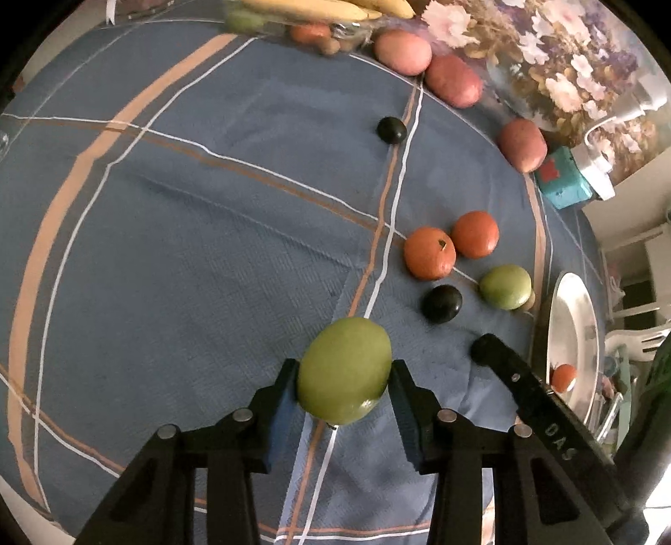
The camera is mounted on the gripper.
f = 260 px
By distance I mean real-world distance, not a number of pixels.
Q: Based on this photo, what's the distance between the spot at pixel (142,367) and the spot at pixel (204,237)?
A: About 3.1 inches apart.
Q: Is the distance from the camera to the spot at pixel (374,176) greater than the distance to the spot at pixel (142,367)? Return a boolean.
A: true
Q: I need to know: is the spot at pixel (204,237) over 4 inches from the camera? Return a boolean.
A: true
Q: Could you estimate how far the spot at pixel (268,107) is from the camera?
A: Looks like 6.8 inches.
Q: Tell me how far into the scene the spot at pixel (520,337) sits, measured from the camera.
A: About 8.1 inches from the camera.
